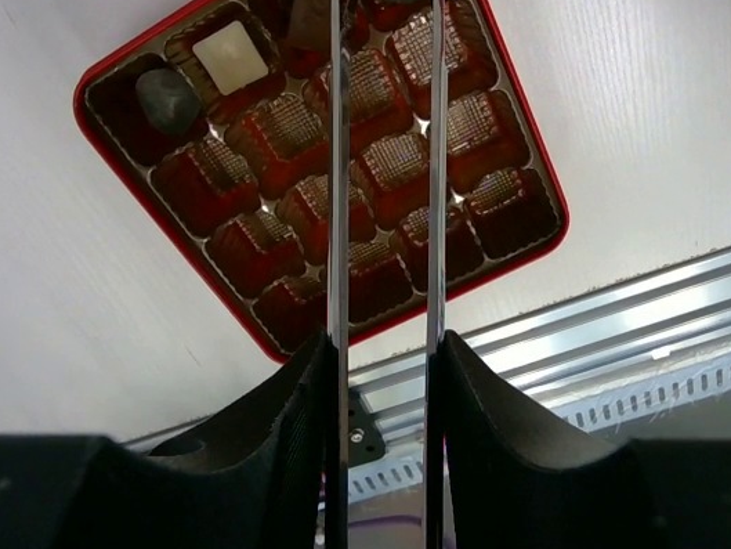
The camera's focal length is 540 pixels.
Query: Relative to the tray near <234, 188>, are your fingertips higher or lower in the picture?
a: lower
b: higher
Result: a
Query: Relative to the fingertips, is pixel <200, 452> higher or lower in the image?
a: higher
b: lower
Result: b
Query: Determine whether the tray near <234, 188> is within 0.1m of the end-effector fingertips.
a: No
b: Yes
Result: a
